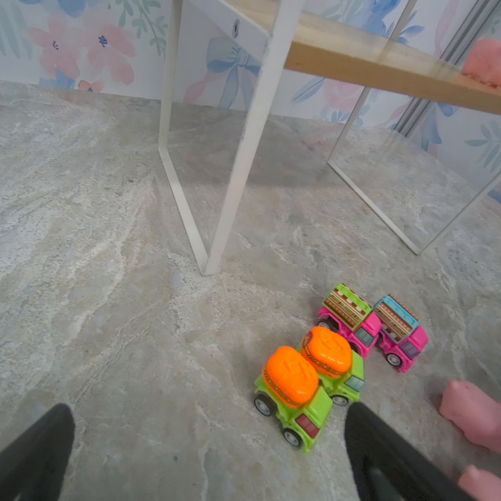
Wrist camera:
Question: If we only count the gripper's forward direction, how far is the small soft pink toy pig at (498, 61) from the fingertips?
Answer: 8.0in

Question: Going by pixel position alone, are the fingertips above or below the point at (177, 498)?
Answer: above

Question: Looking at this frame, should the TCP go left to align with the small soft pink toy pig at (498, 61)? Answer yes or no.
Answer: no

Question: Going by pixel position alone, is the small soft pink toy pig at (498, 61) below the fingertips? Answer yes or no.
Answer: no

